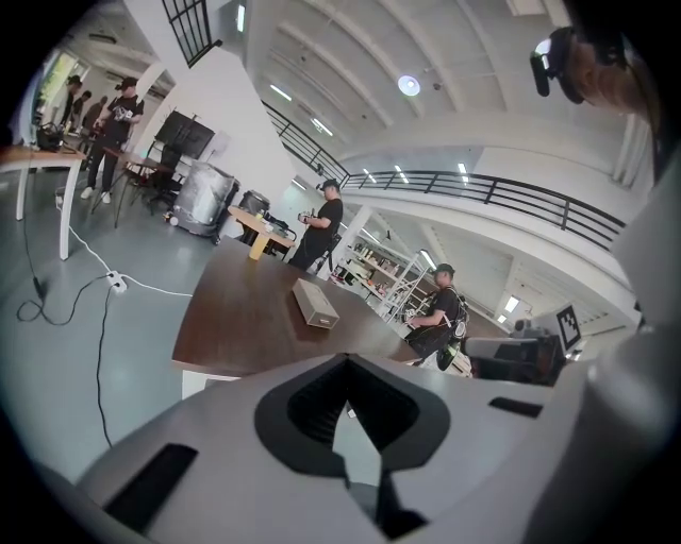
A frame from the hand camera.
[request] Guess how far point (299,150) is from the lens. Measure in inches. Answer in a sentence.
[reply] Point (299,150) sits 174.7 in from the camera.
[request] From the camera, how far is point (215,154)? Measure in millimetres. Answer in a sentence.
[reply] Point (215,154) appears at a camera distance of 2346 mm.
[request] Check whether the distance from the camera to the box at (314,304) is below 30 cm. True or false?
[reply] False
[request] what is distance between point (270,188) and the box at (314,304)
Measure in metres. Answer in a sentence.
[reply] Taking depth into account, point (270,188) and the box at (314,304) are 3.796 m apart.
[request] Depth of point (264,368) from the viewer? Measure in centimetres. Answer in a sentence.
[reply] In this image, the depth of point (264,368) is roughly 29.8 cm.
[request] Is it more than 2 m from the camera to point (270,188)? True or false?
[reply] True
